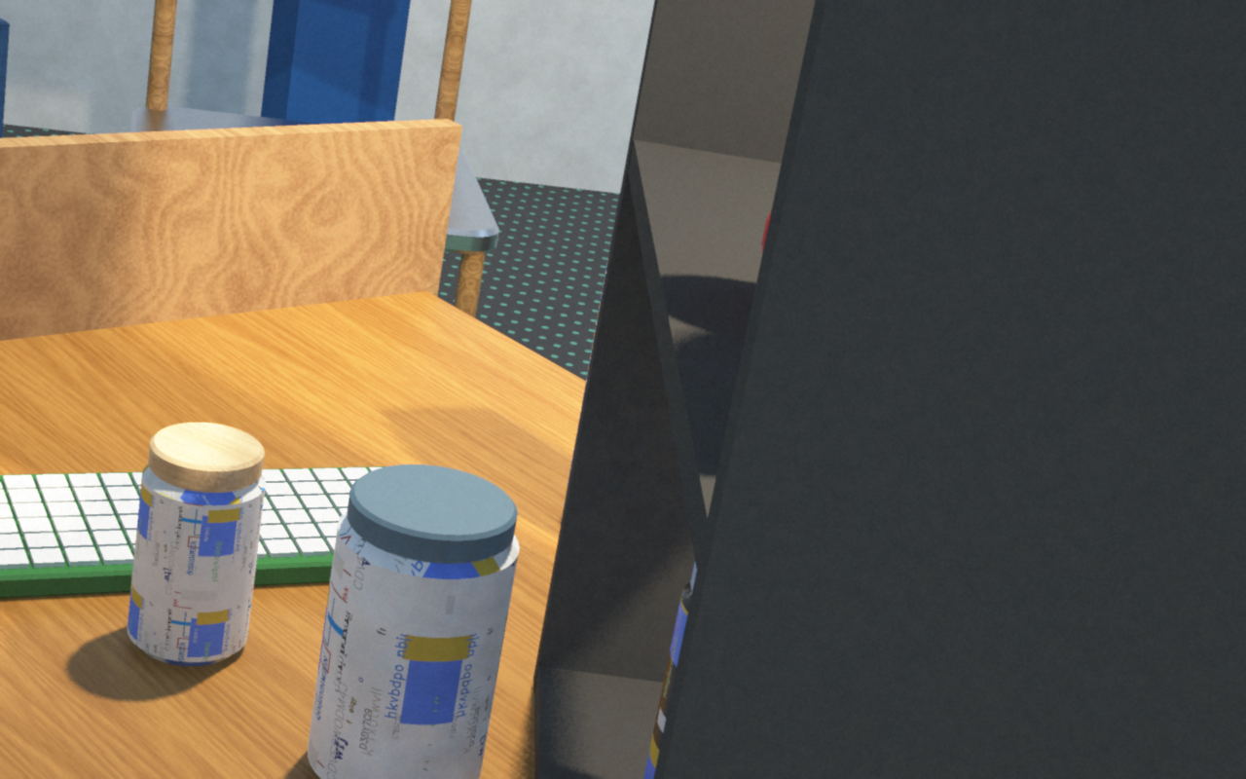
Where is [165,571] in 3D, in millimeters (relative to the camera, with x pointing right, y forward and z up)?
(-235, 1032, -93)

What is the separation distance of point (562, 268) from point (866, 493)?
3272mm

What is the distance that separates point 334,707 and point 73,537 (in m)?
0.257

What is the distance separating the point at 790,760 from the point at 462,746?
0.402m

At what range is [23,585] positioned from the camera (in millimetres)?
1090

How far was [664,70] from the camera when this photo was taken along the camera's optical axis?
0.971 m

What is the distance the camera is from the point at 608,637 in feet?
3.554

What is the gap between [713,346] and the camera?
0.719 metres

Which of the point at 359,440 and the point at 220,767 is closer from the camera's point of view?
the point at 220,767

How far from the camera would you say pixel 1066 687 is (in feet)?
1.908

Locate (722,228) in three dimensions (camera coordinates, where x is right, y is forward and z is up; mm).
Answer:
(43, 864, 69)

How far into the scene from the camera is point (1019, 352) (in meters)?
0.542

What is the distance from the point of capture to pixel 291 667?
107.5 centimetres

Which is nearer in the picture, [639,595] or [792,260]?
[792,260]

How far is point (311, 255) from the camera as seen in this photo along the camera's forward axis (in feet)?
5.193

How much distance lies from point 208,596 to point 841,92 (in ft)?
2.028

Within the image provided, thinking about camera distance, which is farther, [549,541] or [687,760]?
[549,541]
